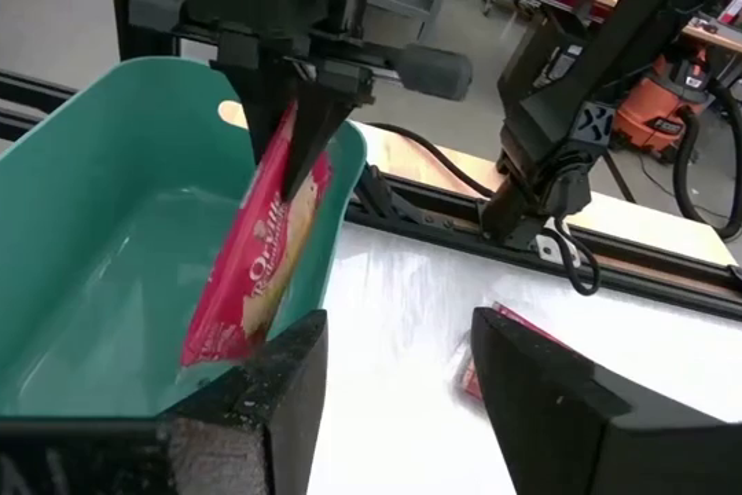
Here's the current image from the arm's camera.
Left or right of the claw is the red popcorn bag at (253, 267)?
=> left
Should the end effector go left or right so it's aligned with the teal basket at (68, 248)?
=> left
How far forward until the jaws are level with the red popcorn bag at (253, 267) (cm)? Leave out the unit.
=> 11.7
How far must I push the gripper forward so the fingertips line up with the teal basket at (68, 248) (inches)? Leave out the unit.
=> 6.9
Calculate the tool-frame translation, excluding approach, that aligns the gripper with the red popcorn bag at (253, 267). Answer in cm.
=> left: 6.3 / down: 3.4
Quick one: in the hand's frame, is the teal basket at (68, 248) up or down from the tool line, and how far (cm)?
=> down: 4.5
